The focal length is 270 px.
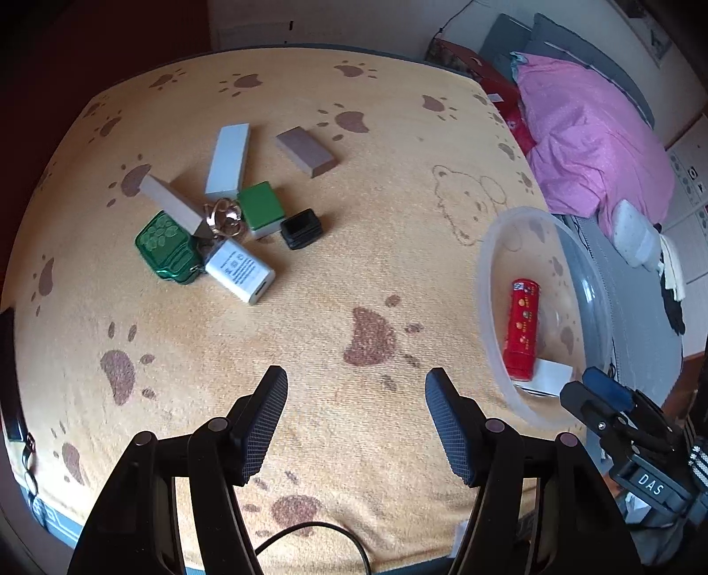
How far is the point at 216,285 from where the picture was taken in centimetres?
19.0

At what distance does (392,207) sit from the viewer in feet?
0.77

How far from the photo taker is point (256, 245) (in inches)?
8.01

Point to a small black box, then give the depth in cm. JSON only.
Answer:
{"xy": [302, 228], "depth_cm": 19.1}

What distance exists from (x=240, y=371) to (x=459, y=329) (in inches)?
6.90

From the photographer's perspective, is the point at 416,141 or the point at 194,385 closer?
the point at 194,385

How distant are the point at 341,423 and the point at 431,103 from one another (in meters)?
0.40

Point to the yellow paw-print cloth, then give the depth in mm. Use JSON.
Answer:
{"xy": [310, 335], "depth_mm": 194}

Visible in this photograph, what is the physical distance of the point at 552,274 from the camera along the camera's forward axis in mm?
260

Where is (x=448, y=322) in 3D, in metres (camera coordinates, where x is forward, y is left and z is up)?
(0.217, -0.078, -0.018)

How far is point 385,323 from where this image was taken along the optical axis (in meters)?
0.21

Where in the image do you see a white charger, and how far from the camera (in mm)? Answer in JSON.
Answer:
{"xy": [239, 271], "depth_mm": 175}

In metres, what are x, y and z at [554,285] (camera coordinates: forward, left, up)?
(0.256, -0.233, 0.017)

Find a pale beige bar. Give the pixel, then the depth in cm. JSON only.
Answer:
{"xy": [169, 203], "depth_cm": 16.8}

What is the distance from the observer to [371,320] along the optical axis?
205 mm

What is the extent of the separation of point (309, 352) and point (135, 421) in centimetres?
16.0

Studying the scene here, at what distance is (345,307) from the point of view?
0.20m

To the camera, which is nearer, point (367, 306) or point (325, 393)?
point (325, 393)

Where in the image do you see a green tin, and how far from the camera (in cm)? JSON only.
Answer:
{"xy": [165, 247], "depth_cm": 16.9}

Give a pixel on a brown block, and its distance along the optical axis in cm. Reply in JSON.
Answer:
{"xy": [305, 151], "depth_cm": 22.0}

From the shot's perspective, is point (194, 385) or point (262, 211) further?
point (262, 211)

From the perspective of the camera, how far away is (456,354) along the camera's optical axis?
8.30 inches

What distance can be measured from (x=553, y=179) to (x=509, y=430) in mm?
1255
